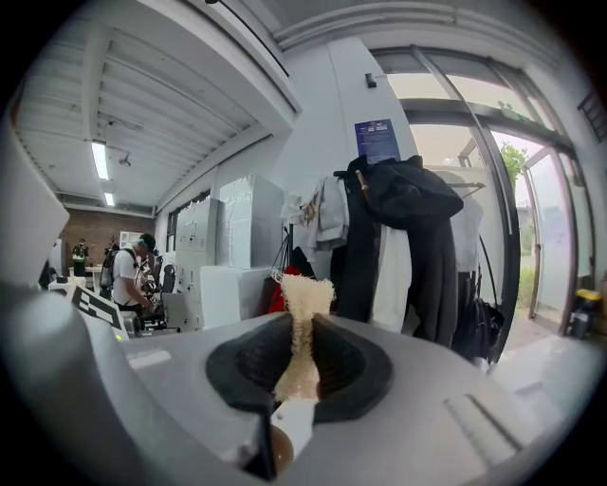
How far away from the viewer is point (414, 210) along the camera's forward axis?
0.419 meters

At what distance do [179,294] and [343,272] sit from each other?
1.799m

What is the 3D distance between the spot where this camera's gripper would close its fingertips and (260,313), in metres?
0.924

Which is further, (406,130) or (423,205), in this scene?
(406,130)

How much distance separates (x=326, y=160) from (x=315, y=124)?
491 millimetres

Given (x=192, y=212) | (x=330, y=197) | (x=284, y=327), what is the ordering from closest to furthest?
(x=284, y=327) → (x=330, y=197) → (x=192, y=212)

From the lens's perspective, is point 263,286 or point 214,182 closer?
point 263,286

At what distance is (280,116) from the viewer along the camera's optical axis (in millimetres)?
1100

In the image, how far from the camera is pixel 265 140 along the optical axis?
1466 mm

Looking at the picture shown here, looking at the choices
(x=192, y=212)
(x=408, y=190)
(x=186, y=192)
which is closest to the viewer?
(x=408, y=190)

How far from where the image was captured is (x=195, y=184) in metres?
2.244

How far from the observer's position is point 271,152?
1.397 m

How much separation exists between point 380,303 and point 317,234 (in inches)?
16.75

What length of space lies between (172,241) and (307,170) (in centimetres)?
451.4

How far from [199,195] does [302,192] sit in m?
2.794

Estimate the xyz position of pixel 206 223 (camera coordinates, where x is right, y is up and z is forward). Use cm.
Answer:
(-82.7, 16.1, 105.2)

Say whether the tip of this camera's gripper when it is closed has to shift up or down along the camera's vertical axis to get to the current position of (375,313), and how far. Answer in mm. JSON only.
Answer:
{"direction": "down", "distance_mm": 214}

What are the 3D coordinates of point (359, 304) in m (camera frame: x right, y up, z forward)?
(0.226, -0.254, 0.540)

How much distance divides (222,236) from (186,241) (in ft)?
1.832

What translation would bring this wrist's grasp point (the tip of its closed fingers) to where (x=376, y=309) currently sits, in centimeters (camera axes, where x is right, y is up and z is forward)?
(27.2, -19.8, 36.5)

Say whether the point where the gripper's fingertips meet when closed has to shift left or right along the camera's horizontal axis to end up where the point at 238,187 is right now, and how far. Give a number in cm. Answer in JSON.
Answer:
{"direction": "left", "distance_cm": 51.0}

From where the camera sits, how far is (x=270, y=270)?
1015mm

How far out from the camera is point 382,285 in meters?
0.473

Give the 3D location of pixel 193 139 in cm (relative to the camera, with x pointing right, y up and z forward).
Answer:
(-162.6, 150.6, 147.7)

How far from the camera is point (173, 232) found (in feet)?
10.939

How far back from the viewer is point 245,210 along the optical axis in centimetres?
95.5
